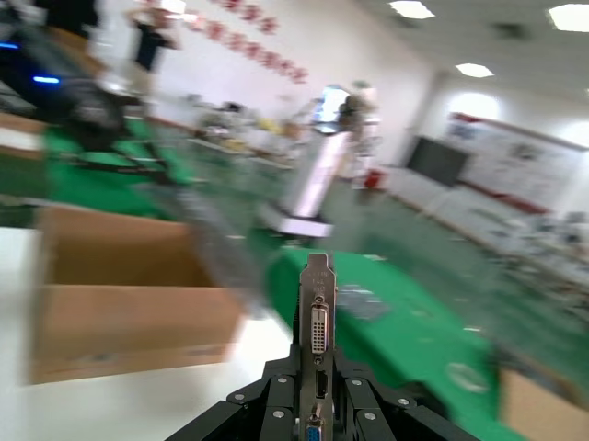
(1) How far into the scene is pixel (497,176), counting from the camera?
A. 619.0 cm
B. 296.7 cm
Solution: A
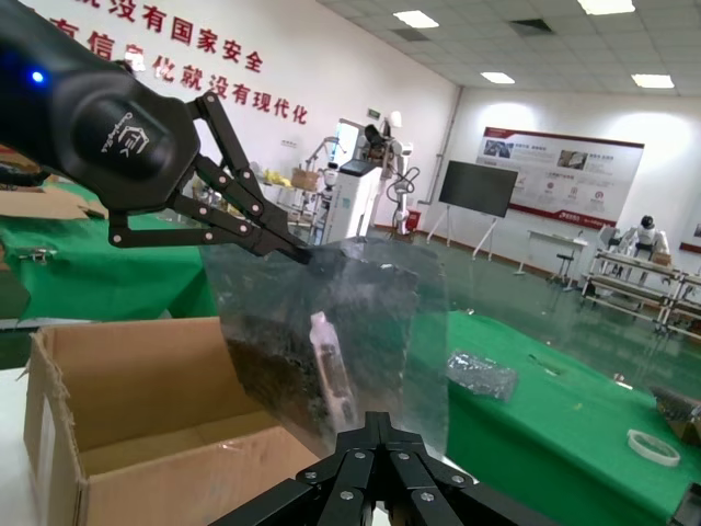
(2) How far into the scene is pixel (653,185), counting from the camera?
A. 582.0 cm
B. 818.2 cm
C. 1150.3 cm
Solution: A
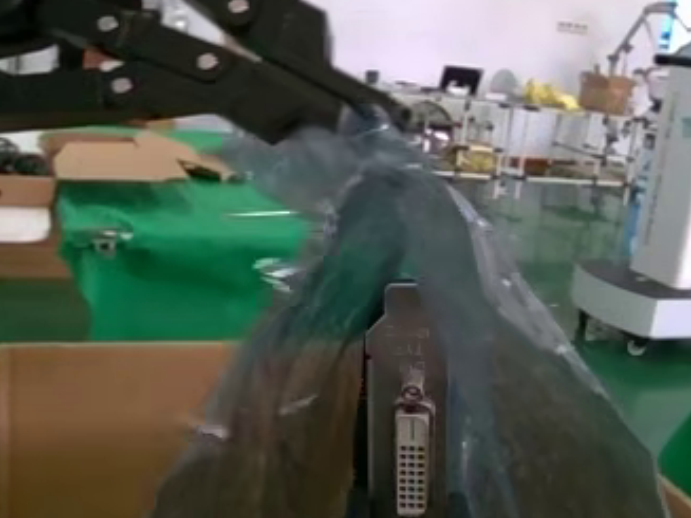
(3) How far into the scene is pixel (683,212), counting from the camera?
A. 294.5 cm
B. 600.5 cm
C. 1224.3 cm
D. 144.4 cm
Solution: A
